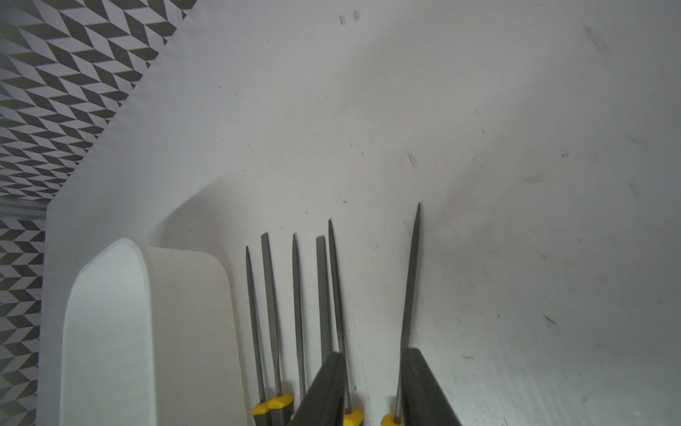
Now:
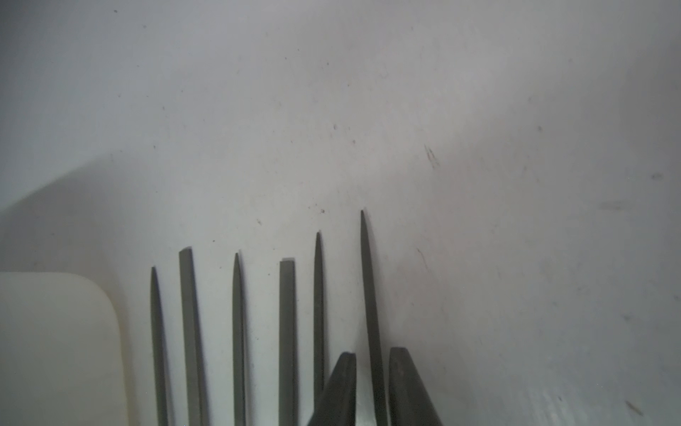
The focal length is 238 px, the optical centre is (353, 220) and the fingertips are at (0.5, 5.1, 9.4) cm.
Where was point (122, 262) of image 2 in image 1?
[229, 244]
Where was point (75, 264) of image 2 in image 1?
[204, 248]
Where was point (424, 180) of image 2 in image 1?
[407, 174]
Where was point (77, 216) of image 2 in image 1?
[203, 218]
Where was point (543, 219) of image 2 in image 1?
[486, 193]
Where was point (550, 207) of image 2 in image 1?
[491, 184]
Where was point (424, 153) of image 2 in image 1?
[407, 157]
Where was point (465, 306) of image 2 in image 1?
[435, 258]
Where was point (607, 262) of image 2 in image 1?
[530, 220]
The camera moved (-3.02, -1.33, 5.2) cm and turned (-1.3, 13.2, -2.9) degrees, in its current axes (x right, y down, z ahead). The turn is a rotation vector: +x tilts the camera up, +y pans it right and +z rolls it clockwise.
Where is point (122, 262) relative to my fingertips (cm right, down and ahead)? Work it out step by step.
In image 1: (229, 244)
Lens distortion: small
Without the rotation = (229, 244) rotated by (1.3, -13.2, 2.9) degrees = (147, 233)
Shift in y = 233 - 262 = -29 px
Pixels from centre = 233 - 220 = 13 px
Depth = (focal length * move down - pixels from centre * move ahead) / shift = (238 * (-1.33) - 13 * 5.2) / (-29) = (-316.54 - 67.6) / (-29) = -384.14 / (-29) = 13.2 cm
Right of the camera ≈ -12.9 cm
Down from the camera ≈ 2.2 cm
From the fingertips = (right, down, depth) - fingertips = (-12.9, 2.2, 13.2) - (0.5, 5.1, 9.4) = (-13.4, -2.9, 3.8) cm
If I closed now, would that point be between the fingertips? no
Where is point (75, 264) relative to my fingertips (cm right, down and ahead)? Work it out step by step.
In image 1: (204, 248)
Lens distortion: small
Without the rotation = (204, 248) rotated by (1.3, -13.2, 2.9) degrees = (112, 237)
Shift in x = 112 - 75 = 37 px
Pixels from centre = 112 - 353 = -241 px
Depth = (focal length * move right - pixels from centre * move ahead) / shift = (238 * (-3.02) - (-241) * 5.2) / 37 = (-718.76 - (-1253.2)) / 37 = 534.44 / 37 = 14.4 cm
Right of the camera ≈ -16.9 cm
Down from the camera ≈ 2.5 cm
From the fingertips = (right, down, depth) - fingertips = (-16.9, 2.5, 14.4) - (0.5, 5.1, 9.4) = (-17.4, -2.6, 5.0) cm
If I closed now, would that point be between the fingertips? no
